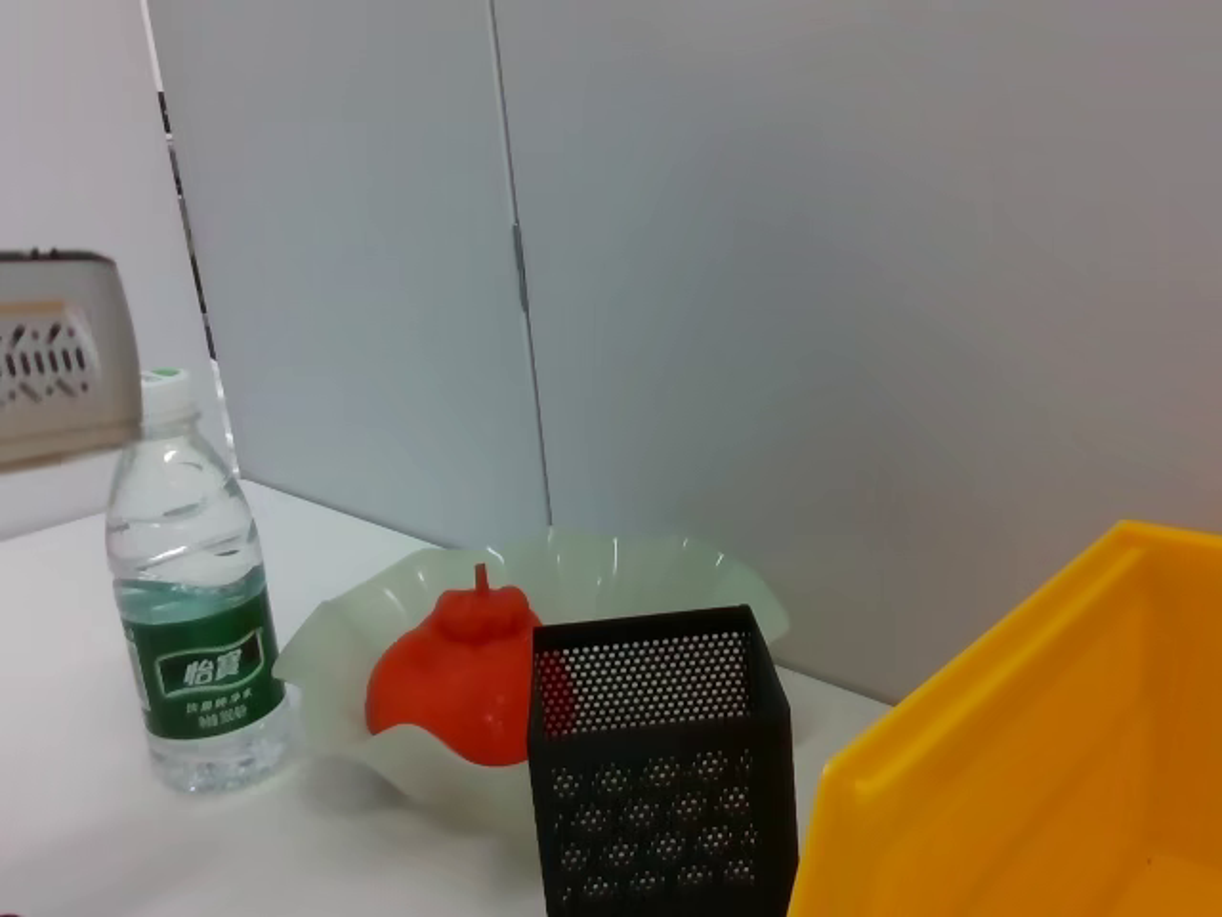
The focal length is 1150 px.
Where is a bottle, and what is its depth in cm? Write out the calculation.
Pixel: (191, 591)
Edges: (147, 374), (232, 787)
Span in pixels = √((232 − 147)² + (787 − 374)²) = 422 px
Actual span ≈ 17.7 cm
Distance from the camera = focal length × actual span ÷ span in pixels = 1150 × 17.7 ÷ 422 = 48.2 cm
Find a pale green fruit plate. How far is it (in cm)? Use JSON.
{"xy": [344, 652], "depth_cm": 51.6}
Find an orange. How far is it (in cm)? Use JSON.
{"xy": [457, 667], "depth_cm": 47.3}
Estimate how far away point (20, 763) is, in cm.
53.3
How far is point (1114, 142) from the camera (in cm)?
38.9
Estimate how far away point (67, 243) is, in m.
0.84
